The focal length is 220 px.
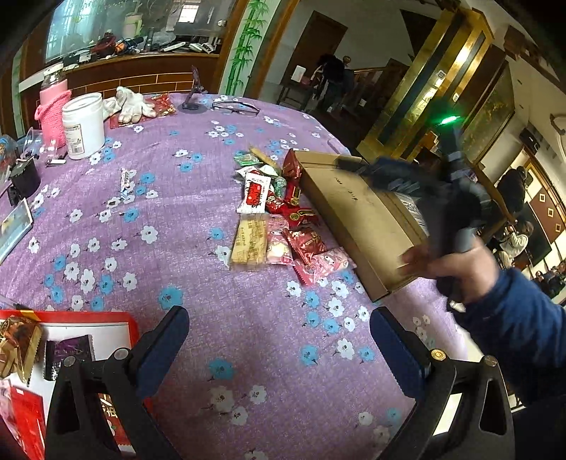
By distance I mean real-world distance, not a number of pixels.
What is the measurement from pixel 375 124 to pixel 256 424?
2.510 m

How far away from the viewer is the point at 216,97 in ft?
1.694

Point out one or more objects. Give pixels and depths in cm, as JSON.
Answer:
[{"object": "purple flowered tablecloth", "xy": [184, 219], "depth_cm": 26.0}]

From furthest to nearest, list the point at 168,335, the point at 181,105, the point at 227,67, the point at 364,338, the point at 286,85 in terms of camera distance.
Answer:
the point at 286,85
the point at 227,67
the point at 181,105
the point at 364,338
the point at 168,335

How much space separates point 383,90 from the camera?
97.91 inches

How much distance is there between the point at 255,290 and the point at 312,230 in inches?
4.67

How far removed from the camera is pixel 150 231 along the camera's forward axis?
232 millimetres

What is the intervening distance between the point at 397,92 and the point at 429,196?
7.483 ft

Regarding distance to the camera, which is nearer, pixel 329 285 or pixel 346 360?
pixel 346 360

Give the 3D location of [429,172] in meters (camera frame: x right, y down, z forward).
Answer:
(0.140, -0.066, 0.160)

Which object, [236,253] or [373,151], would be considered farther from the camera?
[373,151]

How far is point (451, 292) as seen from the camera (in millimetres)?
189

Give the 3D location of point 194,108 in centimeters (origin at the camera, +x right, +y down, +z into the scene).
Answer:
(-22.6, -35.9, 46.1)

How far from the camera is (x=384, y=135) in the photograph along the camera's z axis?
183.9cm

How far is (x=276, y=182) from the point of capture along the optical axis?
0.345 meters

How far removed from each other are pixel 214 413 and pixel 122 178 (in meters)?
0.330

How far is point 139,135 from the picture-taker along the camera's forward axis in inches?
13.07

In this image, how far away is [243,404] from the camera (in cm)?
16.3
